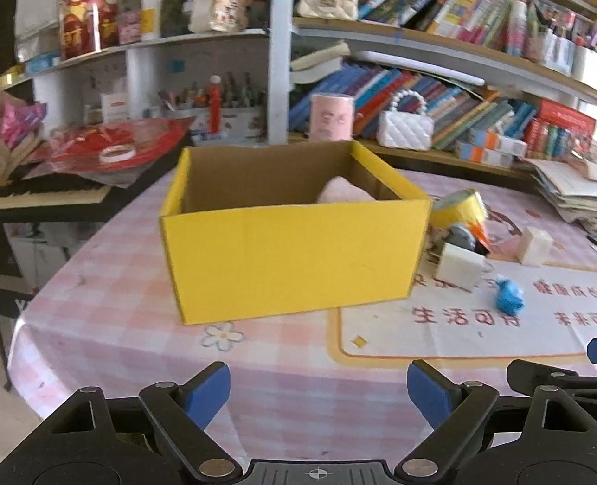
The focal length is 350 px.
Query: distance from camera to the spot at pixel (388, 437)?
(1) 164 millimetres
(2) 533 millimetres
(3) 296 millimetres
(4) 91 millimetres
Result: 3
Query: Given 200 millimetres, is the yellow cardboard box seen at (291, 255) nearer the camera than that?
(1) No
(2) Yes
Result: 1
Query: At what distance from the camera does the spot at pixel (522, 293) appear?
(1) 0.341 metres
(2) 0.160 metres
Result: 1
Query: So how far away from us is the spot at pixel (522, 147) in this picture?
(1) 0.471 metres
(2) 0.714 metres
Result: 2
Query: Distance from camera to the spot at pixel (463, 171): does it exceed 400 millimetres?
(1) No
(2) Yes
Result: 2
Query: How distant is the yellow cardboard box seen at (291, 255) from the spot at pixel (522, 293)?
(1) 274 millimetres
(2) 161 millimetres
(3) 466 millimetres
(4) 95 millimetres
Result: 1
